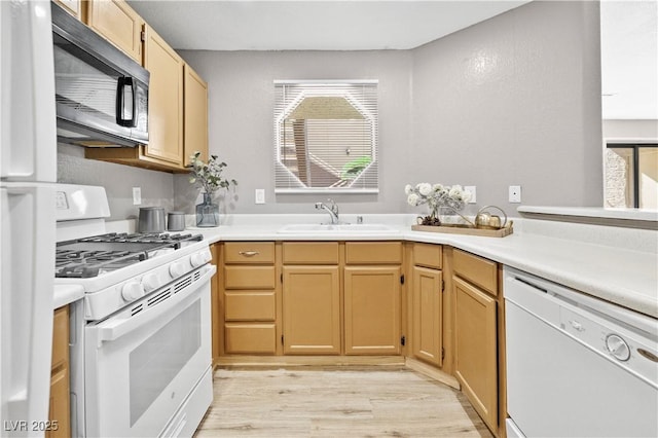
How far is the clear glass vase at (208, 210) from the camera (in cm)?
261.3
